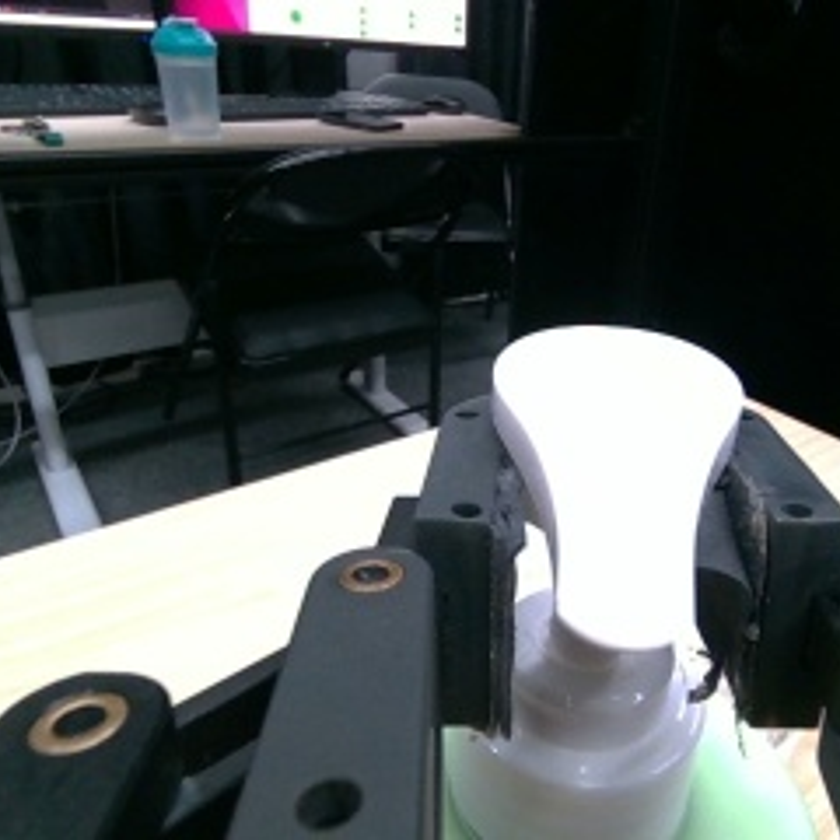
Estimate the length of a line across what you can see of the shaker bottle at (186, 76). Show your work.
Real size ≈ 8.1 cm
Opposite edges: (157, 79), (213, 74)
Size in the image = √((213 - 157)² + (79 - 74)²) = 56 px
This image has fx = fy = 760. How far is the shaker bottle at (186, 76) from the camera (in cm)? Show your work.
Distance = focal length · real size / size in the image = 760 · 8.1 / 56 = 109.9 cm
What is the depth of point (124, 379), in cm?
202.1
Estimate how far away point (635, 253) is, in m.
1.586
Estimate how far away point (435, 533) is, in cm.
8.1
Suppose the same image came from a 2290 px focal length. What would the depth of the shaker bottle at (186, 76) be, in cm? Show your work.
Distance = focal length · real size / size in the image = 2290 · 8.1 / 56 = 331.2 cm
